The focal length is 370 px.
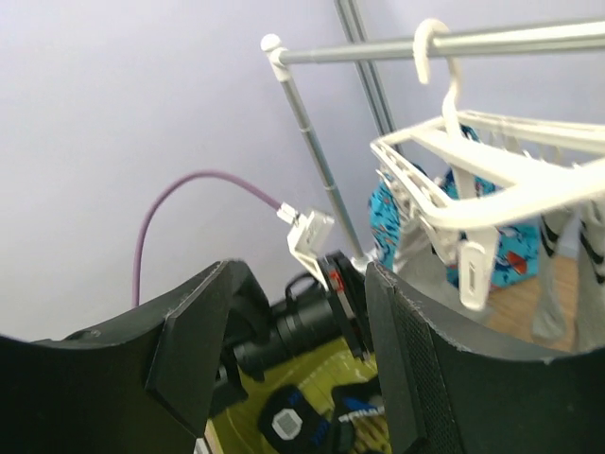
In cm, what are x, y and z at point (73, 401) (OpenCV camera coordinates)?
(-3.4, 2.5, 5.3)

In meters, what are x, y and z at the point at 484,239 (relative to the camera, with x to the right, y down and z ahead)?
(0.116, 0.009, 0.236)

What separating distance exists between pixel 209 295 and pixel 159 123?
57.6 cm

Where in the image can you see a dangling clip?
[473, 270]

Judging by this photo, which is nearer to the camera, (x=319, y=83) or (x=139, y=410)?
(x=139, y=410)

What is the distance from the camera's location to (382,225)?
0.571 meters

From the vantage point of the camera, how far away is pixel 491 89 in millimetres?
617

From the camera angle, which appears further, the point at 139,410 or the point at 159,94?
the point at 159,94

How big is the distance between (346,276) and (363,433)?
13.48 inches

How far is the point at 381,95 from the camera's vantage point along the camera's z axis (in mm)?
811

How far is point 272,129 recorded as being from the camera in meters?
0.726

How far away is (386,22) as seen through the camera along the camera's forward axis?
27.12 inches

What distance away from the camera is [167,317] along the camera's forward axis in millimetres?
85

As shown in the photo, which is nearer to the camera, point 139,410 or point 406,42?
point 139,410

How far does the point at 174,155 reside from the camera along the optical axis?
25.27 inches

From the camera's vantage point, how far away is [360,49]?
39.5 cm

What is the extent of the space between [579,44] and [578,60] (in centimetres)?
34.8

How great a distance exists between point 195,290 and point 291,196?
0.693 m
